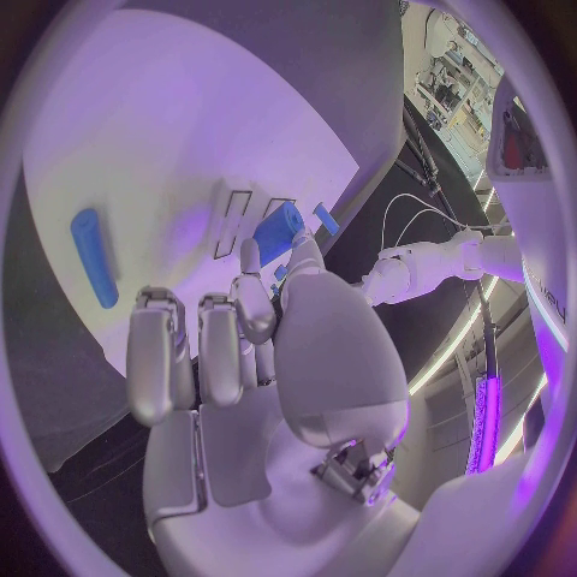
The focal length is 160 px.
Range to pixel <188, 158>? 0.067m
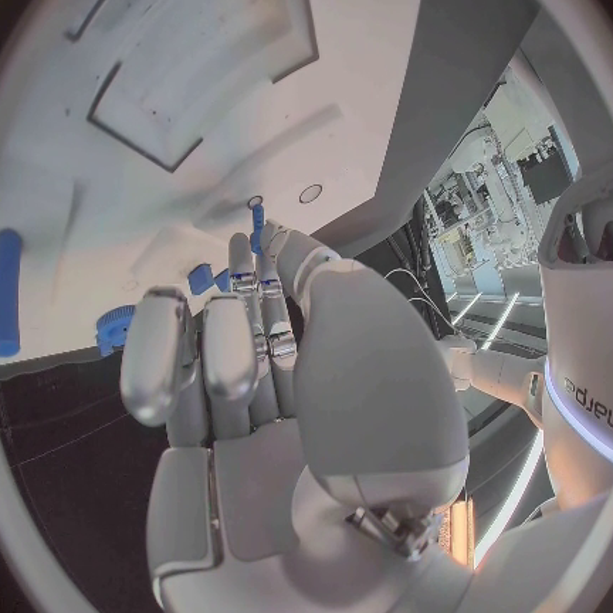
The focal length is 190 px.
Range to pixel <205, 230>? 0.128m
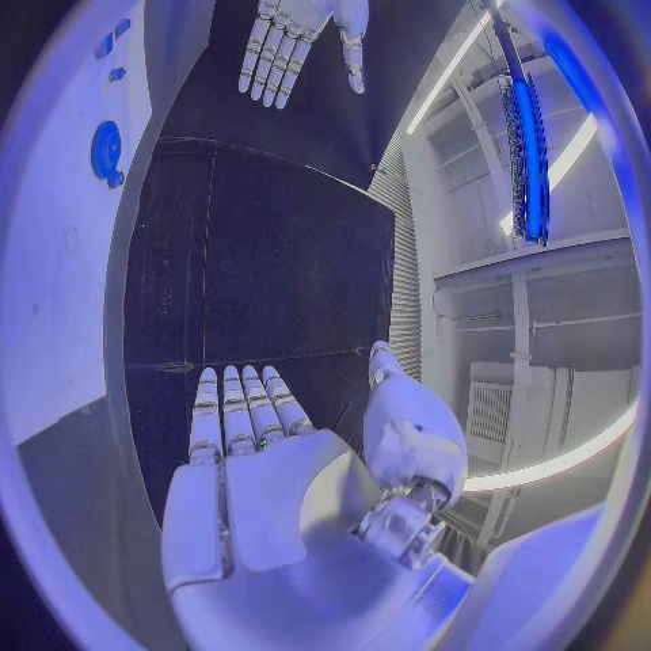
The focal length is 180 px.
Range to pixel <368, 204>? 1.054m
